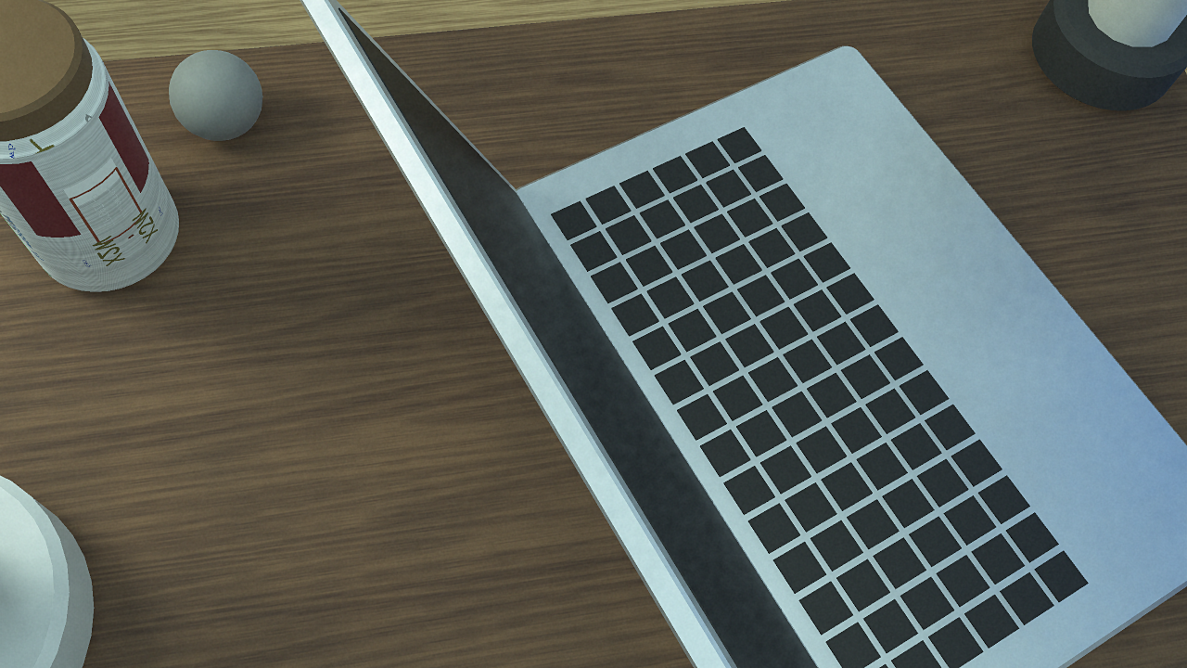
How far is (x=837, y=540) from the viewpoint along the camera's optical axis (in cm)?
46.0

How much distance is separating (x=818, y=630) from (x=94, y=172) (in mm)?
341

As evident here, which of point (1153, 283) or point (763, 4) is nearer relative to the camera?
point (1153, 283)

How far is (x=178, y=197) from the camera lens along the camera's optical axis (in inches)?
20.79

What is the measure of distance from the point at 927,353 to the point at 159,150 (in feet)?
1.249

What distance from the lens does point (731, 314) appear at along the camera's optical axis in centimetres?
50.4

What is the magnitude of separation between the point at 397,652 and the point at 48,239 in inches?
8.79

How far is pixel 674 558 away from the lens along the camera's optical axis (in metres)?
0.287

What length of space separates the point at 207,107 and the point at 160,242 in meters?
0.067

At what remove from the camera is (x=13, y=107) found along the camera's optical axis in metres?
0.391

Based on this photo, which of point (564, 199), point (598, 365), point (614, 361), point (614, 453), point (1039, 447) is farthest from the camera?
point (564, 199)

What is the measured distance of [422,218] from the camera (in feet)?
1.744

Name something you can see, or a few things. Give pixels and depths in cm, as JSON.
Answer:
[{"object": "ball", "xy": [215, 95], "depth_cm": 50.9}]

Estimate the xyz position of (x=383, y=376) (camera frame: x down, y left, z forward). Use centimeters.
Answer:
(1.9, 9.4, 49.4)

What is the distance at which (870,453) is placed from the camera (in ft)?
1.570

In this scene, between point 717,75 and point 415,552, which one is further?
point 717,75

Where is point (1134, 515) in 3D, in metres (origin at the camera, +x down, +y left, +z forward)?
(0.078, -0.234, 0.475)

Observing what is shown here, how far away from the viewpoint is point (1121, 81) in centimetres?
56.4
